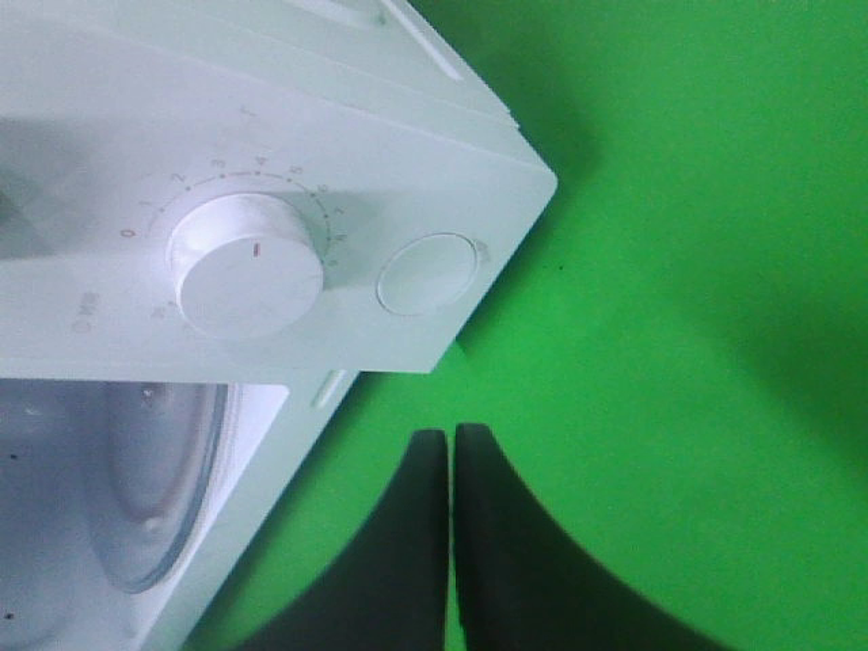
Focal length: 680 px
**Question:** Would a ruler show the round knob as wider than 5 centimetres? Return a boolean.
**Answer:** False

**Question:** Tell me the distance between the camera and the round knob. Roughly is fine. Don't use digits.
**Answer:** Sixteen centimetres

**Question:** Tell me how far into the scene the white microwave sits, measured from the camera. Roughly is fine. Don't use digits.
**Answer:** Sixteen centimetres

